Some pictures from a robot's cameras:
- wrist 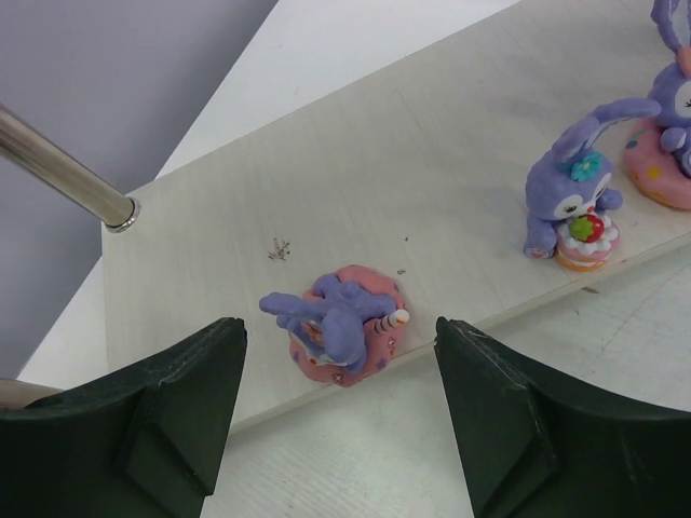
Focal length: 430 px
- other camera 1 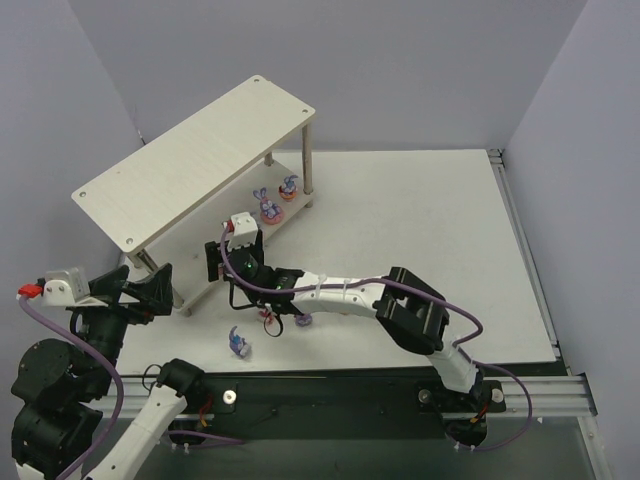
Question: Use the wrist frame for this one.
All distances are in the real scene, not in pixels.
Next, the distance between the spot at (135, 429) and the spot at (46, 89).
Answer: 38.8 cm

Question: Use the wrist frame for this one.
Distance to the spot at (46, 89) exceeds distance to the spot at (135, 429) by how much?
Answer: 27.7 cm

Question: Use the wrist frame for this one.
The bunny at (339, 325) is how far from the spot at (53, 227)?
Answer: 36.2 cm

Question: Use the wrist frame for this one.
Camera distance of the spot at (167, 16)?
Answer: 42.2 cm

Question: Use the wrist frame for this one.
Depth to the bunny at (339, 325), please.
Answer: 15.3 cm

